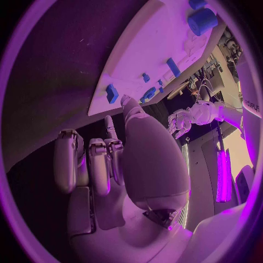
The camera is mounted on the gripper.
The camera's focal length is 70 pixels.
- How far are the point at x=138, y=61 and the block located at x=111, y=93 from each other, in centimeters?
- 6.3 centimeters or so.
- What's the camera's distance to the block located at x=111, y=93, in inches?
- About 4.9 inches.
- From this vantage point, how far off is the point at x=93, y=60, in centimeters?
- That's 7.3 centimeters.
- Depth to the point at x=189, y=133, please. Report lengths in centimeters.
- Estimated at 212.8 centimeters.
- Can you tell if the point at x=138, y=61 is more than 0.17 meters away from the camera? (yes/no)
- No.
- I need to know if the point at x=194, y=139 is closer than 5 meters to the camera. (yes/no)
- Yes.
